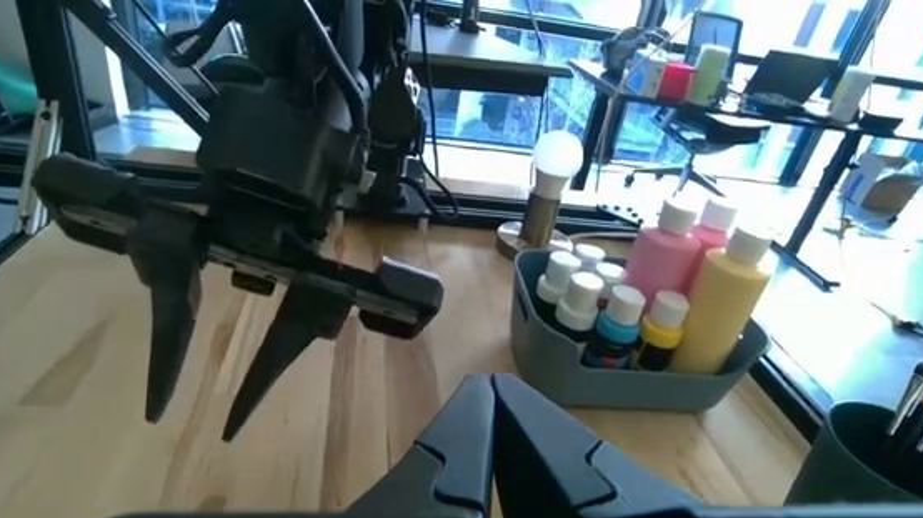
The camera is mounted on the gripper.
how long is the thing, the yellow bottle at <730, 280>
[millimetres] Around 124mm long.
distance camera the pink bottle at <663, 250>
[millimetres] Close to 433mm.
Between the yellow bottle at <730, 280> and the pink bottle at <663, 250>, how far is it? [millimetres] Around 54mm, point to point.
